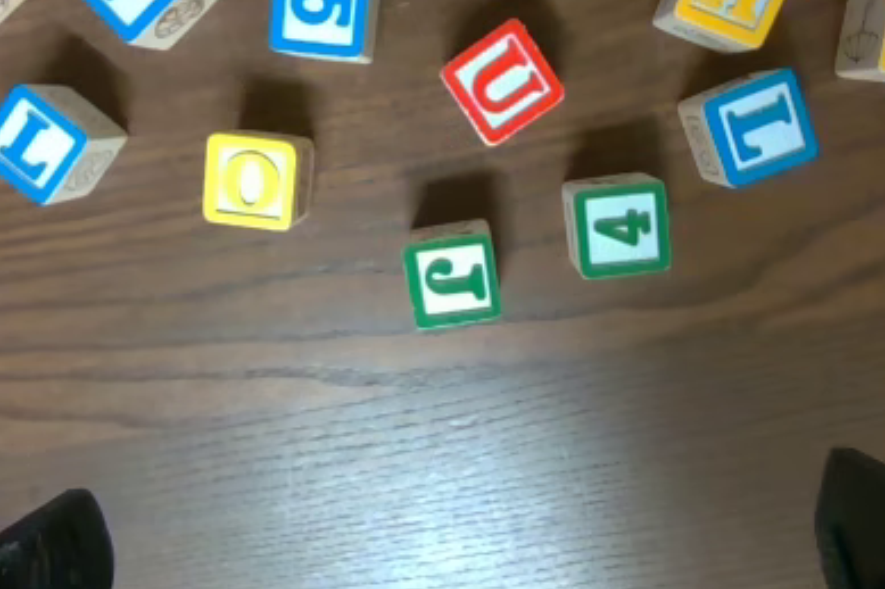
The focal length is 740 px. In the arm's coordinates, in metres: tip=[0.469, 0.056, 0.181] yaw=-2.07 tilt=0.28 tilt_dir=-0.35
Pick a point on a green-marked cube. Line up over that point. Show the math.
Green-marked cube: pixel (449, 251)
Spot straight below the gripper: (459, 294)
Offset right in the picture ≈ -0.003 m
Offset up in the picture ≈ 0.014 m
Picture right, in the arm's axes = (cos(yaw), sin(yaw)) = (cos(-2.07), sin(-2.07)) = (-0.479, -0.878)
Picture up, in the arm's axes = (-sin(yaw), cos(yaw)) = (0.878, -0.479)
Move = offset right × picture right + offset up × picture up = -0.003 × (-0.479, -0.878) + 0.014 × (0.878, -0.479) = (0.014, -0.004) m
Goal = tip + move = (0.469, 0.056) + (0.014, -0.004) = (0.483, 0.052) m
Distance to move = √(0.014² + (-0.004)²) = 0.015 m
Lined up before moving (within 0.02 m)? 0.015 < 0.02, so yes
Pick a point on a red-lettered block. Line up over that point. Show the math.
Red-lettered block: pixel (503, 85)
Spot straight below the gripper: (459, 294)
Offset right in the picture ≈ 0.014 m
Offset up in the picture ≈ 0.069 m
Picture right, in the arm's axes = (cos(yaw), sin(yaw)) = (cos(-2.07), sin(-2.07)) = (-0.479, -0.878)
Picture up, in the arm's axes = (-sin(yaw), cos(yaw)) = (0.878, -0.479)
Move = offset right × picture right + offset up × picture up = 0.014 × (-0.479, -0.878) + 0.069 × (0.878, -0.479) = (0.054, -0.045) m
Goal = tip + move = (0.469, 0.056) + (0.054, -0.045) = (0.523, 0.011) m
Distance to move = √(0.054² + (-0.045)²) = 0.070 m
Lined up before moving (within 0.02 m)? 0.070 ≥ 0.02, so no
